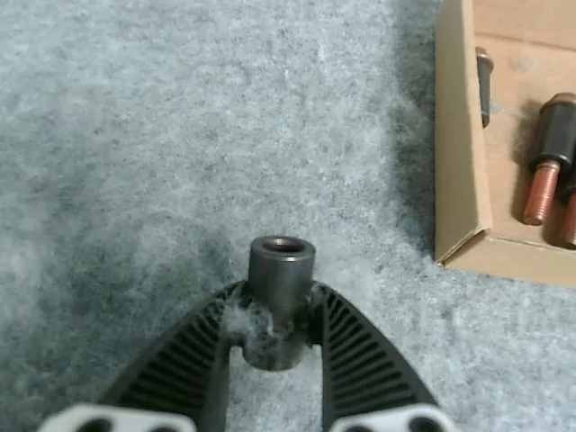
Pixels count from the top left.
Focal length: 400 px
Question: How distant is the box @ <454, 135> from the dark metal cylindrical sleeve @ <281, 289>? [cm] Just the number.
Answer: 11.6

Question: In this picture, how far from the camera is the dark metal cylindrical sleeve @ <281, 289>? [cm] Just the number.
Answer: 10.9

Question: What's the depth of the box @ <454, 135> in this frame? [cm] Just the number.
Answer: 17.9

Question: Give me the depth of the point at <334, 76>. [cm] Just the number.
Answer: 22.2

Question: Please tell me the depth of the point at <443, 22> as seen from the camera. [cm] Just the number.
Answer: 22.6

